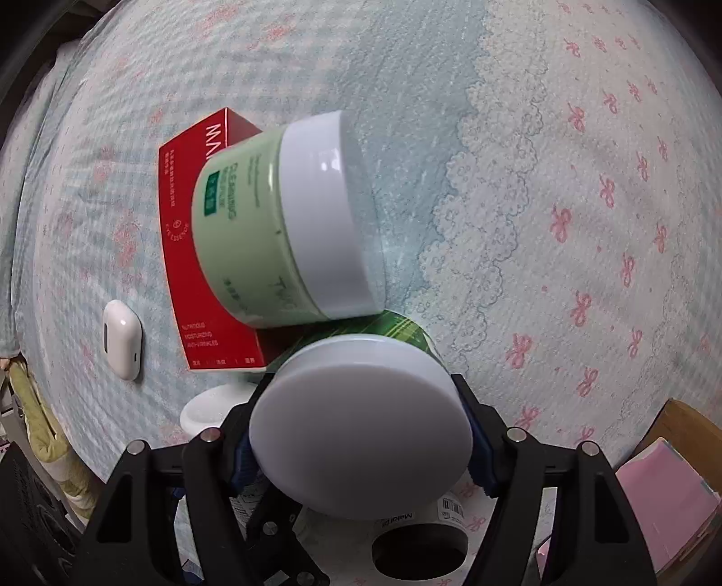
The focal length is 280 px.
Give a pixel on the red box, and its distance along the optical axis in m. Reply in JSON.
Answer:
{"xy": [190, 271], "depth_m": 0.096}

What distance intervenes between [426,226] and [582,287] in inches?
3.33

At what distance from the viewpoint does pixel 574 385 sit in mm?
111

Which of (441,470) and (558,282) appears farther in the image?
(558,282)

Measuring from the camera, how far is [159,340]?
0.157 meters

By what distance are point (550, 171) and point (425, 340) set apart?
10.1 cm

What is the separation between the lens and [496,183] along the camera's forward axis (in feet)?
0.343

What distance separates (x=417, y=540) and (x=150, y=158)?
292 millimetres

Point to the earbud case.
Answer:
(123, 341)

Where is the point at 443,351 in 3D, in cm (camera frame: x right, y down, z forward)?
(3.9, 2.1, 12.5)

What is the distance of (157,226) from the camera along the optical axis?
14.3cm

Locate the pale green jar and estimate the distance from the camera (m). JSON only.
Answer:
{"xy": [280, 226], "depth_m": 0.063}

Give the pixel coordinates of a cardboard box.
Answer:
(695, 428)

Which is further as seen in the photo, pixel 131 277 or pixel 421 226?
pixel 131 277

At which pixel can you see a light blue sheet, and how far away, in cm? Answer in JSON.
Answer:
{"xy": [564, 180], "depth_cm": 9.5}

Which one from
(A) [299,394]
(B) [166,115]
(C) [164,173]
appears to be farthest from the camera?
(B) [166,115]

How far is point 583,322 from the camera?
0.346 feet

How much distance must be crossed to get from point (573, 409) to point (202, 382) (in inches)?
8.91

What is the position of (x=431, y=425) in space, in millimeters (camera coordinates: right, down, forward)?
(20, 33, 70)

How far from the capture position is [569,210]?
0.097m

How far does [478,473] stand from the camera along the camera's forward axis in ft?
0.233

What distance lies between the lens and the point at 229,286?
0.235 ft
